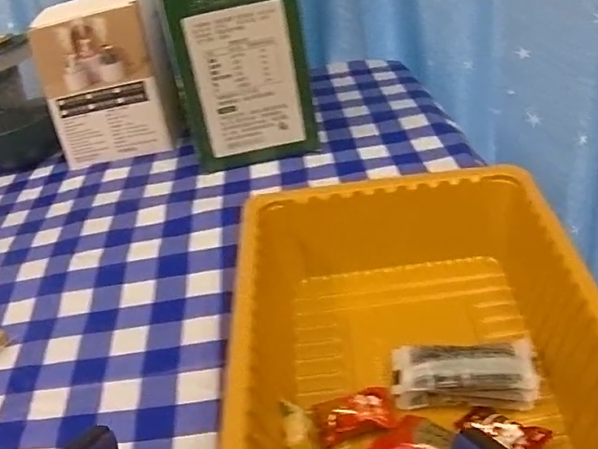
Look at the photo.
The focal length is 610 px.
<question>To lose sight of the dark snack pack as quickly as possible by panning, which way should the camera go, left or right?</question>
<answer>left</answer>
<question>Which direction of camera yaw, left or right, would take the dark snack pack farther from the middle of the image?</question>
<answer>left</answer>
